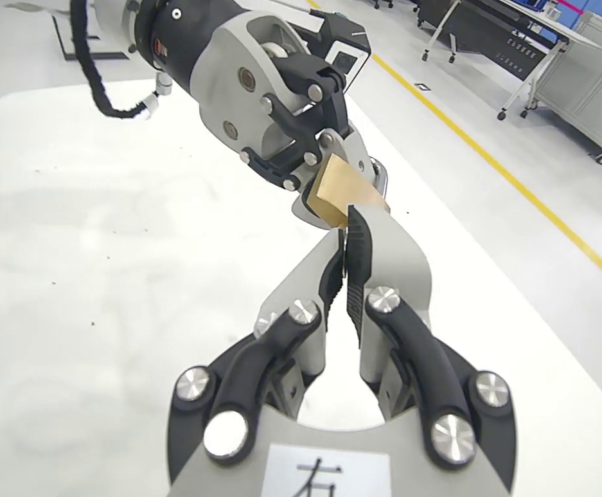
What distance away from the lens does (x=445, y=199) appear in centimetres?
163.2

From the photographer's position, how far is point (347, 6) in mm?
3488

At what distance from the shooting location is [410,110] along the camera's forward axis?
220.0 centimetres

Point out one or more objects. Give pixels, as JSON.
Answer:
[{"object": "similar white sticker", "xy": [324, 492]}]

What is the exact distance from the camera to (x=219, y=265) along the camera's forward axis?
0.360 metres

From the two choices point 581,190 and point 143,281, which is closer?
point 143,281

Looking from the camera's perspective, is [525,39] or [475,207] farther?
[525,39]

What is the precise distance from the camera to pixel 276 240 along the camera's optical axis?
1.276ft

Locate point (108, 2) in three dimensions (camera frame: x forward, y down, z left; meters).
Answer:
(0.155, -0.132, 0.105)

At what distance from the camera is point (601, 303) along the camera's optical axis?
4.435 feet

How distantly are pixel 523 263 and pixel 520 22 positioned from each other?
2.153 m

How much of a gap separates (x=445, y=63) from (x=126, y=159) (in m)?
3.463

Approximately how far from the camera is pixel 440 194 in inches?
65.09

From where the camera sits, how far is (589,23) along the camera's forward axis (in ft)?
6.661

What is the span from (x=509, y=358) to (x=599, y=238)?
6.768 feet

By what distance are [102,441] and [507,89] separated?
12.326 feet

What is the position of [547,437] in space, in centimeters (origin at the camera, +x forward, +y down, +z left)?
(28.4, 19.3, -24.8)

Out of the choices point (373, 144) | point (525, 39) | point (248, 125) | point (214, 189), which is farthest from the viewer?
point (525, 39)
